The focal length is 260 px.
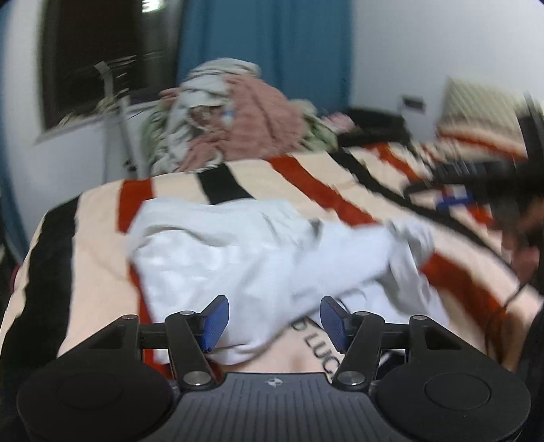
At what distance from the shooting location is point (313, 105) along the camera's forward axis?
192.6 cm

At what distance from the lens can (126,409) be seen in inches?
1.59

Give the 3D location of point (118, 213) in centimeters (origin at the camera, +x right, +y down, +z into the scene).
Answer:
(-29.4, -1.8, 44.1)

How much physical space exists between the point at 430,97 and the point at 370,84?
1.872 feet

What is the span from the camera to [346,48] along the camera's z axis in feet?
5.970

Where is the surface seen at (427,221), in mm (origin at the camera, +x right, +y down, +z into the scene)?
(328, -3, 482)

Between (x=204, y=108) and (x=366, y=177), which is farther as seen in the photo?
(x=204, y=108)

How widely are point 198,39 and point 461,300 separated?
177.6cm

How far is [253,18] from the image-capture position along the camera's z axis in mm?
1402

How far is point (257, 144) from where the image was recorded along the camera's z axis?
1152 millimetres

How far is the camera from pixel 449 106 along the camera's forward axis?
4.060 feet

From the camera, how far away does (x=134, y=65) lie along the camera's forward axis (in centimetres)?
134.1

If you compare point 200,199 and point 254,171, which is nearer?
point 200,199

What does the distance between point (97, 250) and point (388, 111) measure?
6.668 ft

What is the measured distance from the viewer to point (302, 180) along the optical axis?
626 mm

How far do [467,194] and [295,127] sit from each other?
1214 millimetres

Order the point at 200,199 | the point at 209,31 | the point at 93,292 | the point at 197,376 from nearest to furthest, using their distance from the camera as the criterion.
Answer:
the point at 197,376
the point at 93,292
the point at 200,199
the point at 209,31
